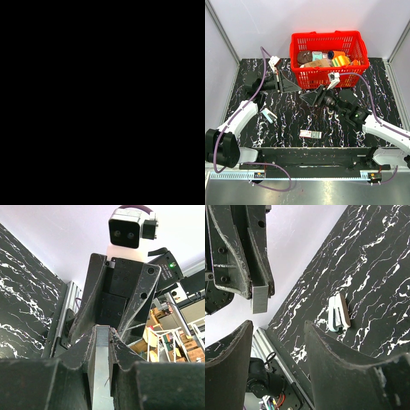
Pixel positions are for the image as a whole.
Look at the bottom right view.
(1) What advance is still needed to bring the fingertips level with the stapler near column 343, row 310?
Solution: The stapler near column 343, row 310 is 20.2 cm ahead.
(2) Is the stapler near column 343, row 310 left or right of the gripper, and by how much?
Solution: Probably 16.5 cm right.
